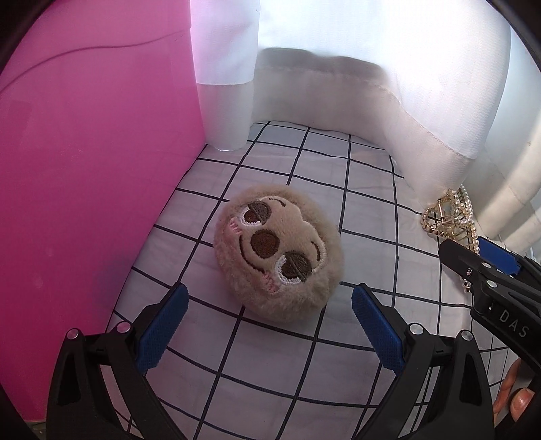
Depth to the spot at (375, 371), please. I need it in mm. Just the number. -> 102
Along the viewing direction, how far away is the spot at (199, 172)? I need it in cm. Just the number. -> 17.9
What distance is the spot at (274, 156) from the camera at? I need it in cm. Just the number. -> 18.8
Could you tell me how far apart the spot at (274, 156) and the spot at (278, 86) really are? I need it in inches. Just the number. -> 3.2
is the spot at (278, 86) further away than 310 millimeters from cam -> No
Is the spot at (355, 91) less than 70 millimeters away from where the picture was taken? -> No
